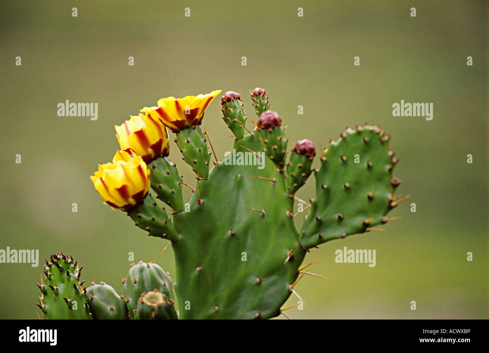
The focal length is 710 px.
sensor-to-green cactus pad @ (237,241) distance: 0.59 m
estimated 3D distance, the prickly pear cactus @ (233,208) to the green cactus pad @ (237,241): 0.03 m
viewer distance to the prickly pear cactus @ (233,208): 0.60 m
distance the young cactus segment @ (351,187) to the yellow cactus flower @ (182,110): 0.15 m
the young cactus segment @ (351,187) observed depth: 0.54 m
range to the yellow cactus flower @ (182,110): 0.58 m
